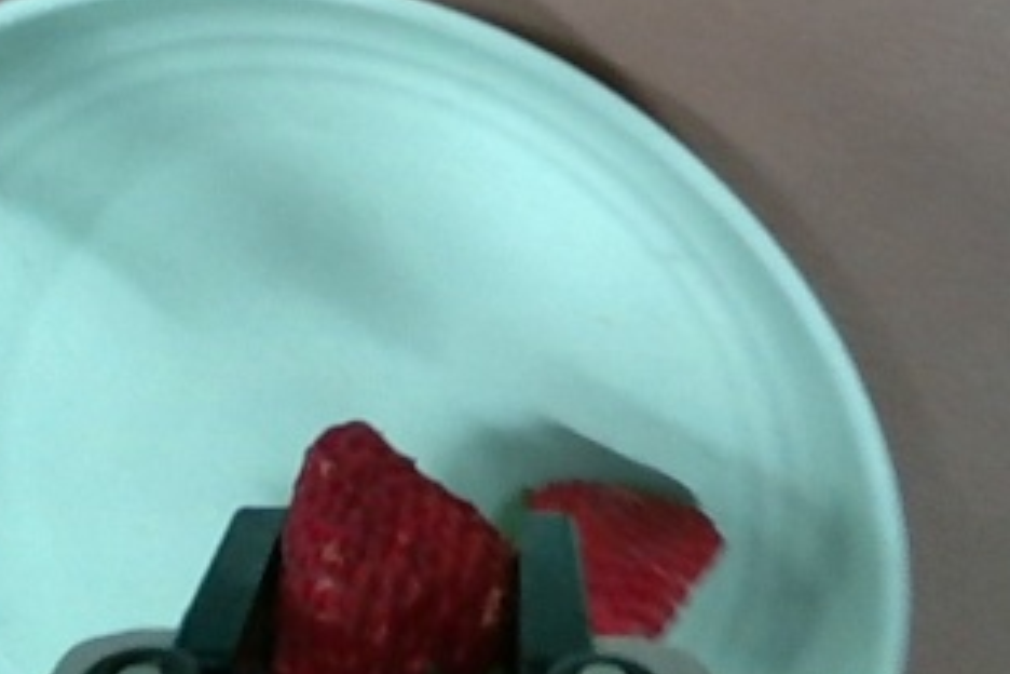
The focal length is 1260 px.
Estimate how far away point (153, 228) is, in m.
0.214
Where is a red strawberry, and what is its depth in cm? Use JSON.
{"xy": [393, 597], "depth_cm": 13.5}
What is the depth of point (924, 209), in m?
0.194
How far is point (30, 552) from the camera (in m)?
0.239
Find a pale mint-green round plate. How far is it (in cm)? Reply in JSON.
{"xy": [150, 225], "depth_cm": 21.4}
